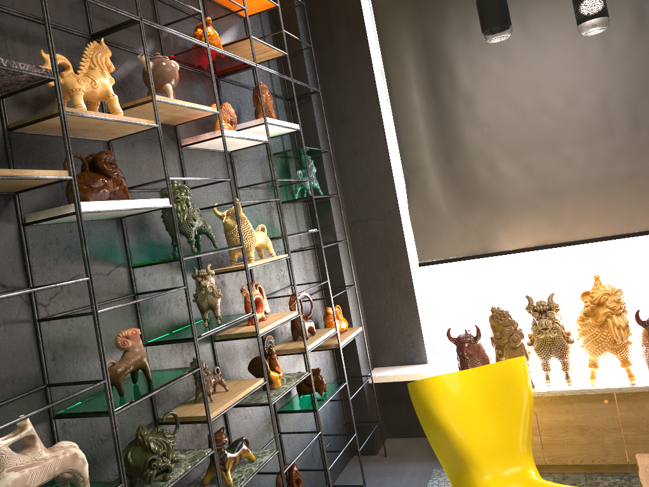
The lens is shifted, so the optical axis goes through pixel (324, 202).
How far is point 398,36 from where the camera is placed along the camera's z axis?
14.1 ft

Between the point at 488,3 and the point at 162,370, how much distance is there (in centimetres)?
203

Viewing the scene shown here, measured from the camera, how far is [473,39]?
4070 mm

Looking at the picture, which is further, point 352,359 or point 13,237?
point 352,359

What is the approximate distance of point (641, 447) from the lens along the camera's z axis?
3.23 meters

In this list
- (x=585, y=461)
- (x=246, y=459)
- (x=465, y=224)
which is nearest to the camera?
(x=246, y=459)

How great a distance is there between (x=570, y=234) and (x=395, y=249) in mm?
1251

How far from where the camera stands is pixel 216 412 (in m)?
2.34

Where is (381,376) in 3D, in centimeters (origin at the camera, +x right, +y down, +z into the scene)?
(43, 131, 423)

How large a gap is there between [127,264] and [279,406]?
147cm

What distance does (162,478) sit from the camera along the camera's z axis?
2062 mm

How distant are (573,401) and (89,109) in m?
3.09

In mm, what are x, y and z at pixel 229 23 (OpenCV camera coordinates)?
(-615, -1166, 3638)

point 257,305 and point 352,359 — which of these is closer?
point 257,305

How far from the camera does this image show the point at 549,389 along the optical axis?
133 inches

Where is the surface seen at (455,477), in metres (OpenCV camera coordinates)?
(0.66, 1.38, 2.82)

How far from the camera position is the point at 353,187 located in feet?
14.6

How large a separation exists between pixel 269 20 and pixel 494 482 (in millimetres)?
3356

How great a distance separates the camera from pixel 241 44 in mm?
3382

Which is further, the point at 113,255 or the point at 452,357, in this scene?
the point at 452,357

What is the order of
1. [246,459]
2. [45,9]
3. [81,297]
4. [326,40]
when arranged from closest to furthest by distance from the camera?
[45,9]
[81,297]
[246,459]
[326,40]

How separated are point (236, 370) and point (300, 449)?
859 mm

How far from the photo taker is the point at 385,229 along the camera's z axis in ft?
14.3
